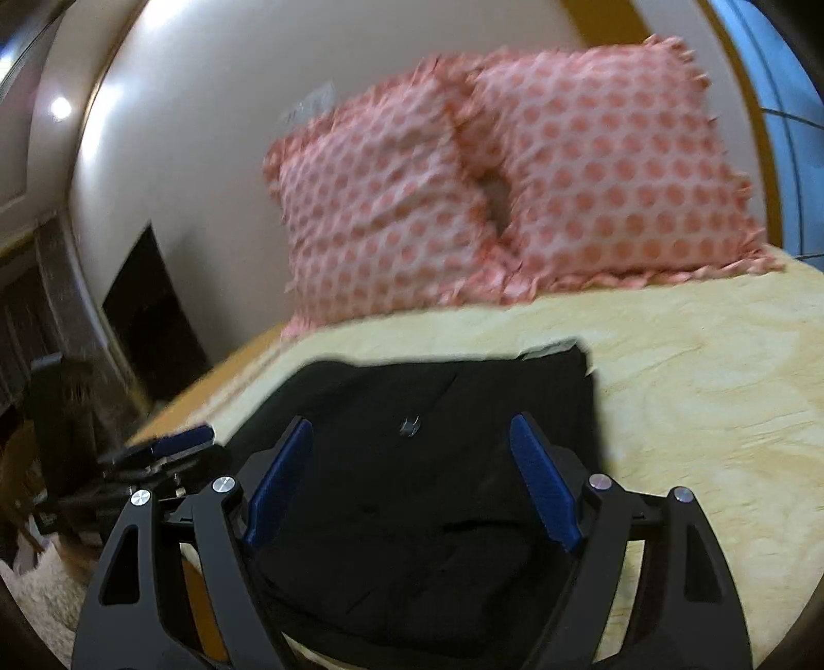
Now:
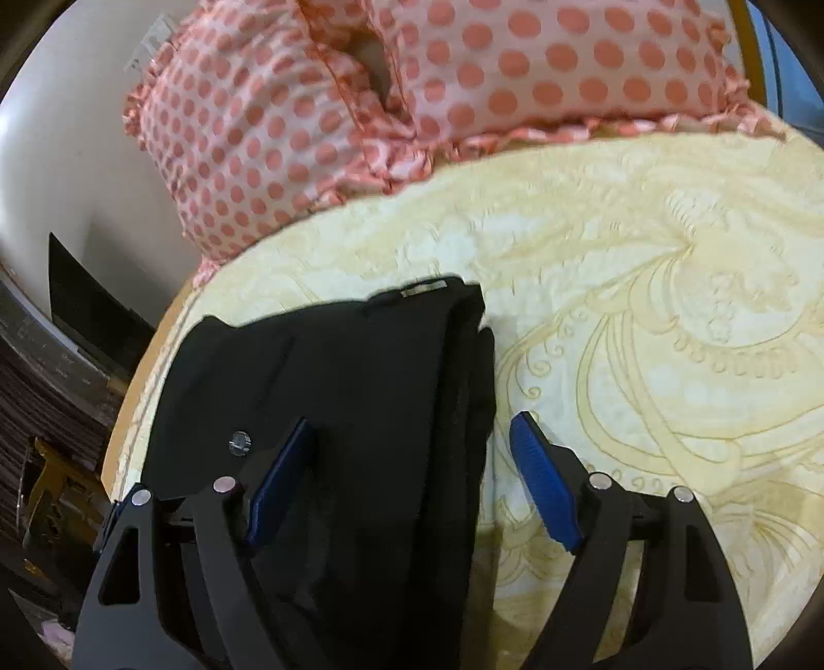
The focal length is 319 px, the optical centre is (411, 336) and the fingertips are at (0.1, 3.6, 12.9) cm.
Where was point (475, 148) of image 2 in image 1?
[566, 285]
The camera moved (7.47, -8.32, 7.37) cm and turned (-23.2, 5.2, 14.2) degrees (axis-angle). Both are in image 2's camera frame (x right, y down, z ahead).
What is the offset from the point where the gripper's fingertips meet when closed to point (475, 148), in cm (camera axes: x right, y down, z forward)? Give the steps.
Same point in image 1: (566, 285)
Lens distortion: too large to triangulate
Depth ≈ 27.0 cm
Right of the camera ≈ 6.3 cm
Down from the camera ≈ -18.4 cm
From the fingertips = (right, down, depth) − fingertips = (6.3, -18.4, 27.0) − (0.1, 3.6, 12.9) = (6.2, -22.0, 14.1) cm
Would closing now pinch that exact spot? no
